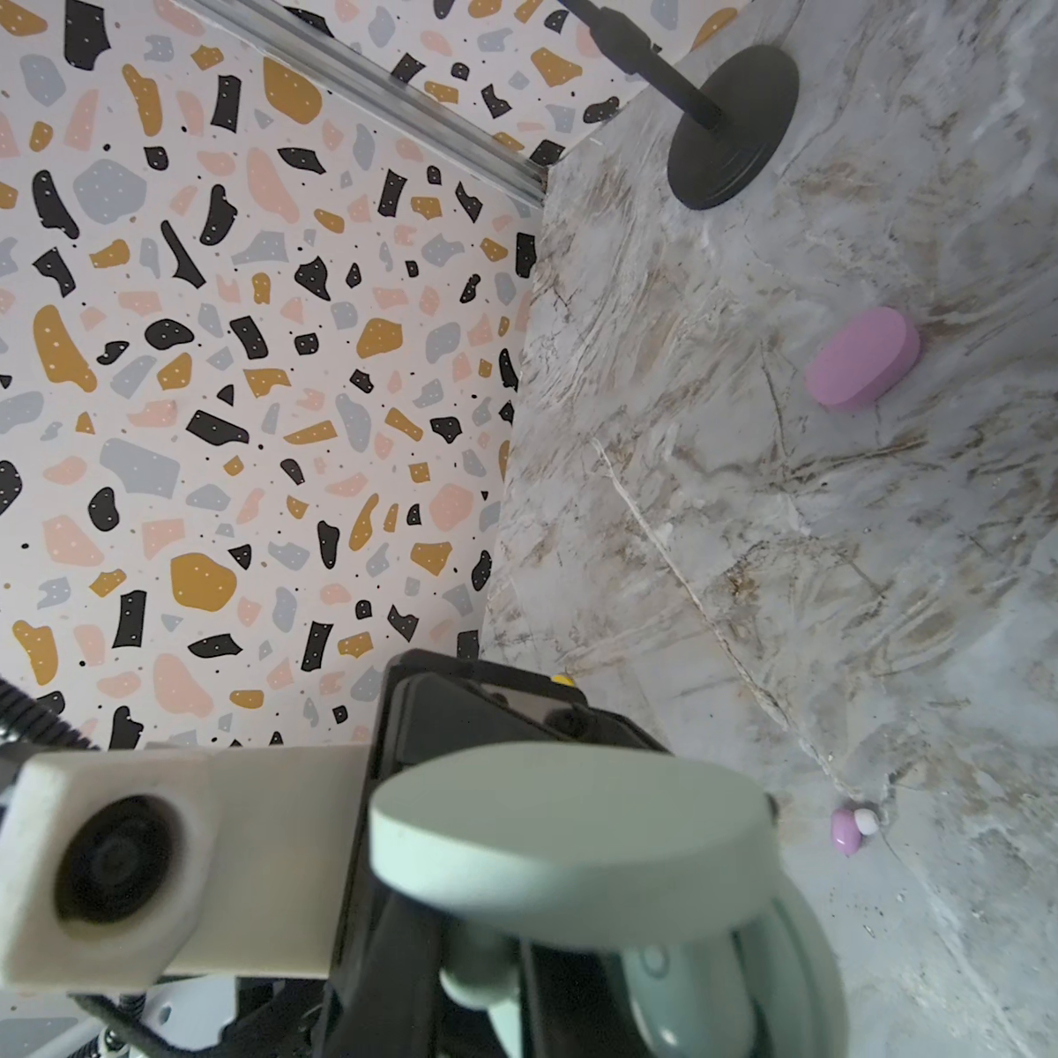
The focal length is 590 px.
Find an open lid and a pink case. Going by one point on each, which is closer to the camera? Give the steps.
Open lid: at (566, 825), depth ≈ 6.6 cm
Pink case: at (863, 357), depth ≈ 34.6 cm
Compare the depths: 6.6 < 34.6
Closer to the camera: open lid
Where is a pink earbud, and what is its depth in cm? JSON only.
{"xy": [849, 830], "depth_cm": 32.1}
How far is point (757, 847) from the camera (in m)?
0.064
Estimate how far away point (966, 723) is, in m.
0.296
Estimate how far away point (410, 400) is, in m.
0.724
